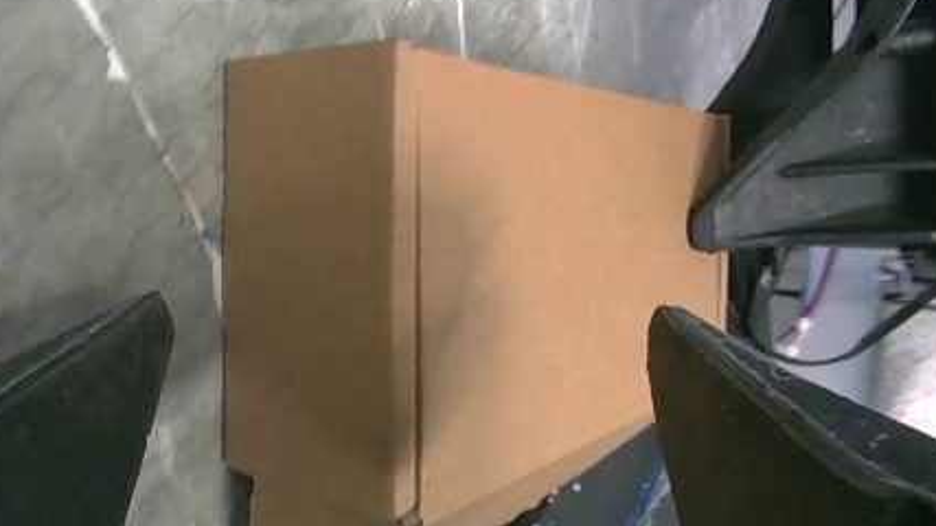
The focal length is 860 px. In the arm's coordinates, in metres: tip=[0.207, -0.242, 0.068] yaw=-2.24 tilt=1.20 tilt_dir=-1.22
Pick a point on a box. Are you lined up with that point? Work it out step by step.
Box: at (452, 233)
Spot straight below the gripper: (190, 303)
Error right in the image ≈ 0.026 m
Error up in the image ≈ 0.015 m
Image right, in the arm's axes = (cos(yaw), sin(yaw)) = (cos(-2.24), sin(-2.24)) = (-0.620, -0.784)
Image up, in the arm's axes = (-sin(yaw), cos(yaw)) = (0.784, -0.620)
Move = error right * image right + error up * image up = 0.026 * (-0.620, -0.784) + 0.015 * (0.784, -0.620) = (-0.004, -0.030) m
Target = tip + move = (0.207, -0.242) + (-0.004, -0.030) = (0.203, -0.272) m
Length of the move = sqrt((-0.004)^2 + (-0.030)^2) = 0.030 m
Lined up (within 0.02 m)? 0.030 >= 0.02, so no
